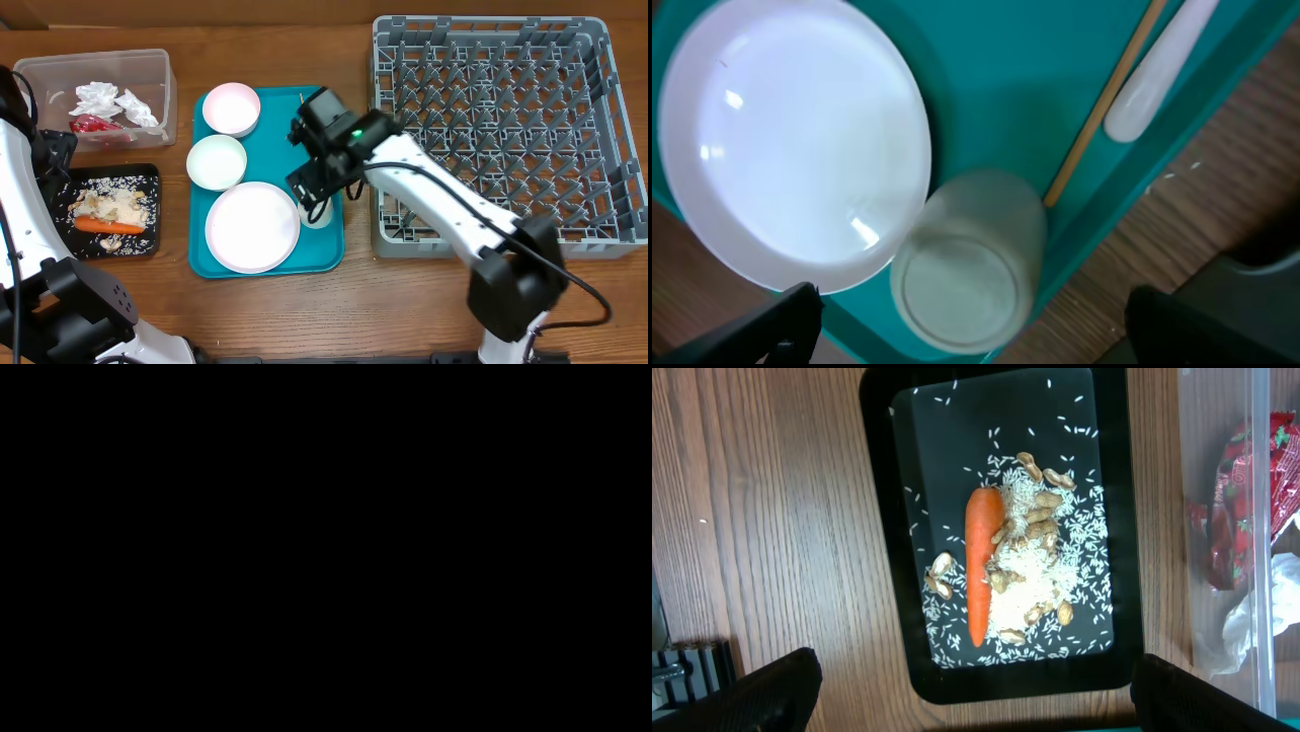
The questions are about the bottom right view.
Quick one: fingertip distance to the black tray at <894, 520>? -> About 20.5 cm
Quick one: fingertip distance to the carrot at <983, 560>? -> About 16.8 cm
